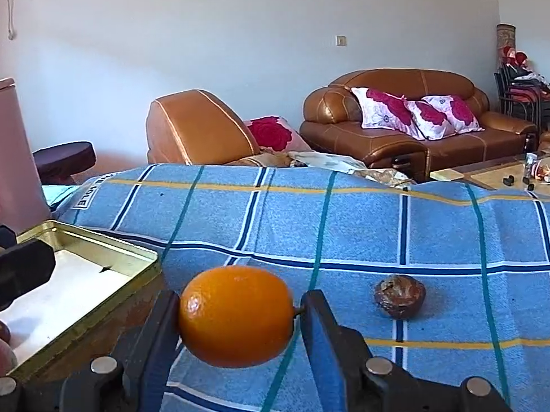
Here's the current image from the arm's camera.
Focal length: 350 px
The width of the orange @ (235, 316) is 3.8 cm.
Between the dark wrinkled fruit @ (399, 296) and the orange @ (235, 316), the one that lies farther from the camera is the dark wrinkled fruit.
From the viewpoint of this photo, the blue checked cloth @ (487, 328) is 20.5 cm away.
